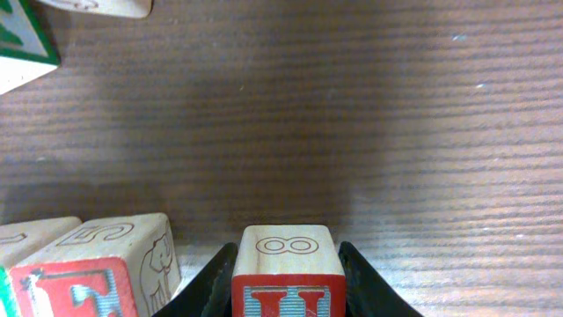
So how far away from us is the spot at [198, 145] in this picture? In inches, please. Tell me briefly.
The spot at [198, 145] appears at a camera distance of 3.8 inches.
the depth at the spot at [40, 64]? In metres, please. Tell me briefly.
The spot at [40, 64] appears at a camera distance of 0.083 metres.
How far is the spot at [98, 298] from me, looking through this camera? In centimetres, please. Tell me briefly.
In camera coordinates, the spot at [98, 298] has a depth of 7.4 centimetres.
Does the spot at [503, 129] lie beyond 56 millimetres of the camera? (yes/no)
yes
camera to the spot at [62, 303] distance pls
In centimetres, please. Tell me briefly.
The z-distance from the camera to the spot at [62, 303] is 7.4 centimetres.
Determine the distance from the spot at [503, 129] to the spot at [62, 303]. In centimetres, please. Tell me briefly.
Between the spot at [503, 129] and the spot at [62, 303], the distance is 14.4 centimetres.
